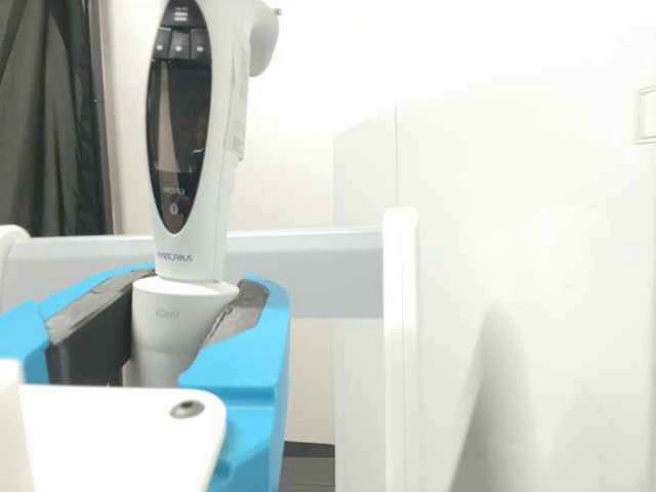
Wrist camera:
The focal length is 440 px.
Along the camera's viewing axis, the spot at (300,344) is 112.3 cm out.
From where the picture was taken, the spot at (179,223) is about 10.7 cm away.
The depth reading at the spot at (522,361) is 25.5 cm.
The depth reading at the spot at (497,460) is 27.9 cm.
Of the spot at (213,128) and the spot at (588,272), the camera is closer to the spot at (213,128).
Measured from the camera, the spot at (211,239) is 11.0 cm away.
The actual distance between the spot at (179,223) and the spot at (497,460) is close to 26.1 cm.
